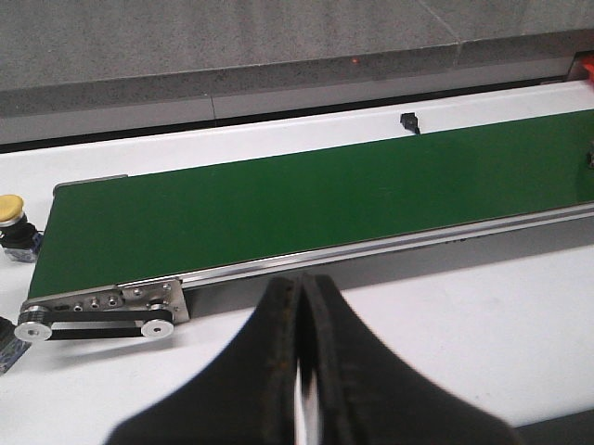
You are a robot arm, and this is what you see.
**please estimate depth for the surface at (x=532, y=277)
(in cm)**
47.7 cm

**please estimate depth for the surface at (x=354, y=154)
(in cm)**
52.3 cm

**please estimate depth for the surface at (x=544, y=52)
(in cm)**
70.8 cm

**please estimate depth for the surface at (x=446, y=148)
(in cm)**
52.5 cm

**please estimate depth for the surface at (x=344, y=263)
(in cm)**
49.8 cm

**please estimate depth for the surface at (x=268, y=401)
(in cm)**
6.5 cm

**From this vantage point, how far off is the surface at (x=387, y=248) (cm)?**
43.8 cm

